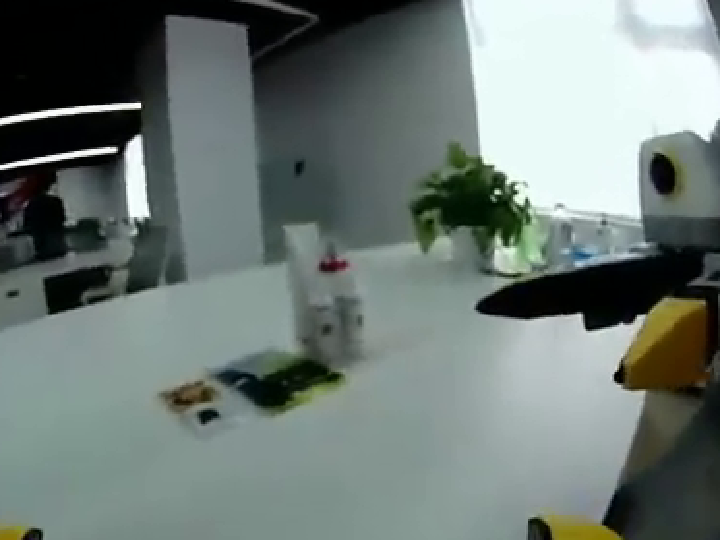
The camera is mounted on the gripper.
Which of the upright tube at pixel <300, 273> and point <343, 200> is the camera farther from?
point <343, 200>

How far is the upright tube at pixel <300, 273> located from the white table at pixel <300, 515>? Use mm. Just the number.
316

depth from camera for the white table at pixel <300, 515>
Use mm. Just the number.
256

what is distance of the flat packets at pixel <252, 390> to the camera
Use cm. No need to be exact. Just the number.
45

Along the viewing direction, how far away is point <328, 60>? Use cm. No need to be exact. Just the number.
331

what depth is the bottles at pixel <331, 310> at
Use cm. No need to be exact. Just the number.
52

